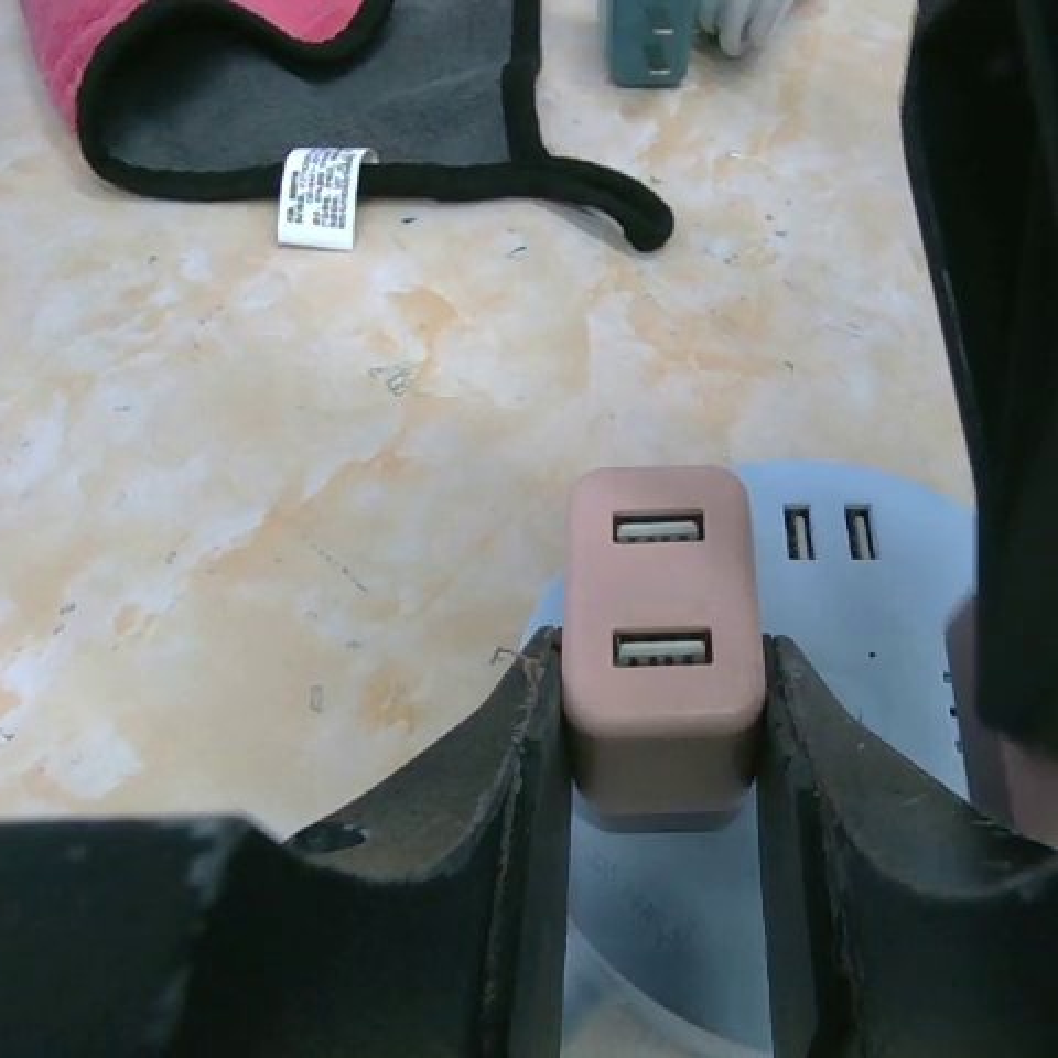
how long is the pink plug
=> ~0.050 m
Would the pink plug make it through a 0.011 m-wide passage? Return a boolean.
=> false
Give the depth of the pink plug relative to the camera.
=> ~0.123 m
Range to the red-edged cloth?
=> ~0.300 m
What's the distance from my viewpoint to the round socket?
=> ~0.181 m
